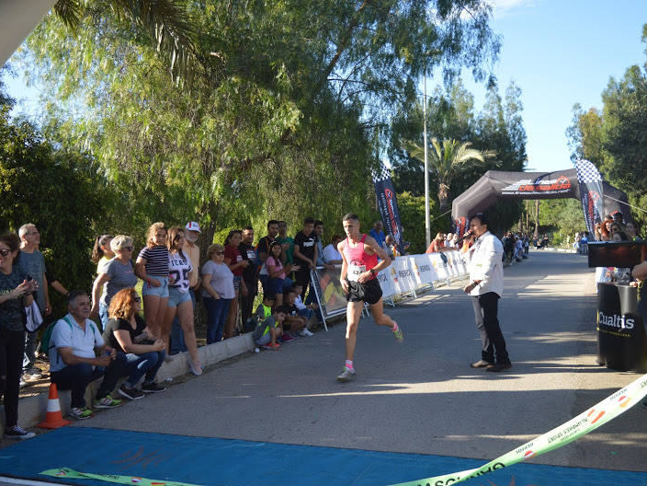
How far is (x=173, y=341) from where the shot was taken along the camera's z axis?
8582mm

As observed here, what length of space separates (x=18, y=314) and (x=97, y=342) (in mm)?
1033

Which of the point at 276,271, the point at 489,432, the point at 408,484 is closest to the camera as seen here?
the point at 408,484

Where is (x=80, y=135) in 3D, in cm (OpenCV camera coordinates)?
(-447, -197, 1175)

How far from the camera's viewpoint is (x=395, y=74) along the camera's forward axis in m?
13.1

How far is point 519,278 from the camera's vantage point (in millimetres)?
24139

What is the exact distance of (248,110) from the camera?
449 inches

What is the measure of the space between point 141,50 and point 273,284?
15.5ft

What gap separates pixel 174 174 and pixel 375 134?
4.40m

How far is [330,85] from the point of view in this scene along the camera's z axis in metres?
12.4

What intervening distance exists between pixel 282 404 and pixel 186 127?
618 centimetres

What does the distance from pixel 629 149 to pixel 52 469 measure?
115ft

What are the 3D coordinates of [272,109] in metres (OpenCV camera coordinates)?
(-0.91, -2.38, 11.42)

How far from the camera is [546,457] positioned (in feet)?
16.0

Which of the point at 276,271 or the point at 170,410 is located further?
the point at 276,271

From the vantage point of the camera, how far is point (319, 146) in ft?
42.3

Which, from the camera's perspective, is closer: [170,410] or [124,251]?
[170,410]

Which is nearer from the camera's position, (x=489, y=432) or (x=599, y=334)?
(x=489, y=432)

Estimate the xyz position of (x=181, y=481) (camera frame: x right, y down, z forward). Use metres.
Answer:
(-1.01, 1.69, 4.53)

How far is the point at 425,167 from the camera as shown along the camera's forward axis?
3094cm

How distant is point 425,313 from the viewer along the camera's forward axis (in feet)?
46.3

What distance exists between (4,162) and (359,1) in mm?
7233

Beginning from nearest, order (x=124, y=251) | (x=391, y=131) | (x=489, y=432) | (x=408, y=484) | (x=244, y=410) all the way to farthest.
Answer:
(x=408, y=484), (x=489, y=432), (x=244, y=410), (x=124, y=251), (x=391, y=131)
